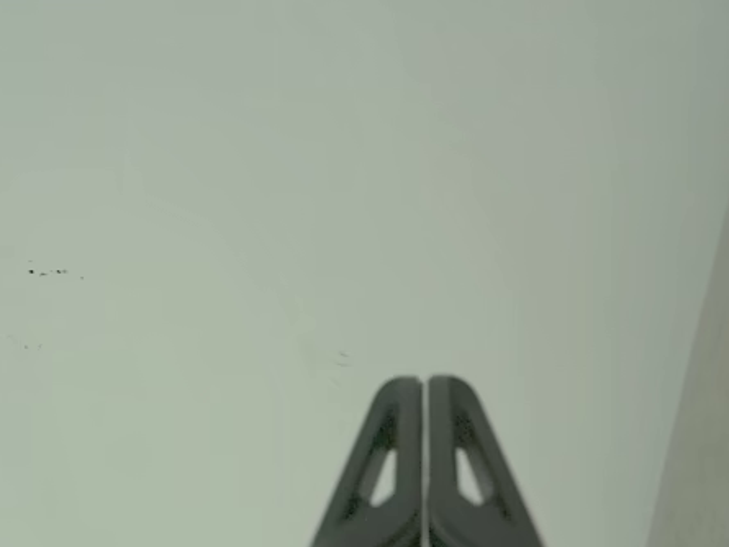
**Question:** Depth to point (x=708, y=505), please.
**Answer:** Point (x=708, y=505) has a depth from the camera of 38 centimetres.

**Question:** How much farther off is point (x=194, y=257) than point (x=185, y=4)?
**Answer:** The extra depth of point (x=194, y=257) over point (x=185, y=4) is 10 centimetres.

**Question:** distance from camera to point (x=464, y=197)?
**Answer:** The range from the camera to point (x=464, y=197) is 64 centimetres.

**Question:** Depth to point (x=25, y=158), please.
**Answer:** The camera's distance to point (x=25, y=158) comes out to 67 centimetres.

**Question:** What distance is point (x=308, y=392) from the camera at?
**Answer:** Seen from the camera, point (x=308, y=392) lies at a depth of 75 centimetres.

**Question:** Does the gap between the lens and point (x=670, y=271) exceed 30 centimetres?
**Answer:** yes

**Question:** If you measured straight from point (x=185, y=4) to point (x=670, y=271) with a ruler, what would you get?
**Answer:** Between point (x=185, y=4) and point (x=670, y=271), the distance is 43 centimetres.

